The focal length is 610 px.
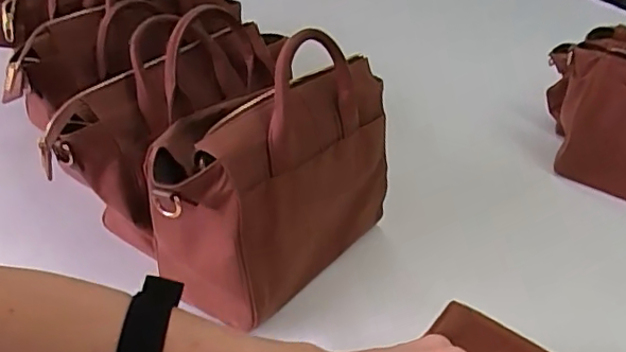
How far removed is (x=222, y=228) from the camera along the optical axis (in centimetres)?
51.7

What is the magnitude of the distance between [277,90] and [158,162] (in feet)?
0.40

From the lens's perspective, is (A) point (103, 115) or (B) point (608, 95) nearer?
(A) point (103, 115)

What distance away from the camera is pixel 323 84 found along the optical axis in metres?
0.60

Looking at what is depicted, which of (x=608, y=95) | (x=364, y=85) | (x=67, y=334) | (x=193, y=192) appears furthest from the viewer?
(x=608, y=95)

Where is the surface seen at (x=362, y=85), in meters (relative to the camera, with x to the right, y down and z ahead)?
(0.049, -0.091, 0.605)

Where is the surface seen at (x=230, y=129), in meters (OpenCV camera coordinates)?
(-0.072, -0.040, 0.530)

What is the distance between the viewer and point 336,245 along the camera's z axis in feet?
2.12

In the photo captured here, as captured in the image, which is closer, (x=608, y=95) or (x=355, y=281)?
(x=355, y=281)

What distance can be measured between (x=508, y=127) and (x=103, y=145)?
690mm

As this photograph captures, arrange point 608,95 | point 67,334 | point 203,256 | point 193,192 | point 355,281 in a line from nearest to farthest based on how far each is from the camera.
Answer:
point 67,334 < point 193,192 < point 203,256 < point 355,281 < point 608,95

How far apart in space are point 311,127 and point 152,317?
0.28 metres

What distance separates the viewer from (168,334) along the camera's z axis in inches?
12.35

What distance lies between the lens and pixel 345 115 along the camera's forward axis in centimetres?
59.4

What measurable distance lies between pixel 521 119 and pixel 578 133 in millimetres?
152

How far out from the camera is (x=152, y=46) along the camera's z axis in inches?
25.55

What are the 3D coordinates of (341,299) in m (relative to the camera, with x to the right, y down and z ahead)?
(0.035, 0.152, 0.744)

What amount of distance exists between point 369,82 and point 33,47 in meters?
0.38

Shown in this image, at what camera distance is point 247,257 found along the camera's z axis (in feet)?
1.72

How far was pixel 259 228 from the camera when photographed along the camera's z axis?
1.707ft

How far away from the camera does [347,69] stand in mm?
622

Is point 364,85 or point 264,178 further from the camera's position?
point 364,85

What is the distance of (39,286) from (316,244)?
32.8 centimetres
